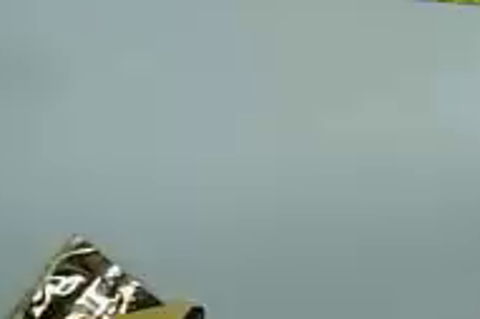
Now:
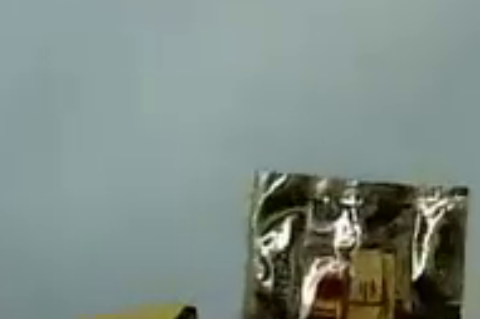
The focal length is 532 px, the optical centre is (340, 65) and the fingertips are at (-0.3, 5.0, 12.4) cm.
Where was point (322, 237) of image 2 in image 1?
[92, 304]
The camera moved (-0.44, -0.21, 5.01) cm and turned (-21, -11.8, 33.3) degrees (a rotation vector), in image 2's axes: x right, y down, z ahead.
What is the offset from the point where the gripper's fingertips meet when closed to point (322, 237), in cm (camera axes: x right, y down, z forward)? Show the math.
In image 1: (92, 304)
Lens distortion: too large to triangulate
Estimated depth ≈ 14.5 cm
Right of the camera ≈ -0.5 cm
Down from the camera ≈ 4.9 cm
Offset = (right, down, depth) − fingertips = (-0.5, 4.9, 14.5) − (-0.3, 5.0, 12.4) = (-0.2, -0.1, 2.1) cm
If I closed now, would that point be between the fingertips? no
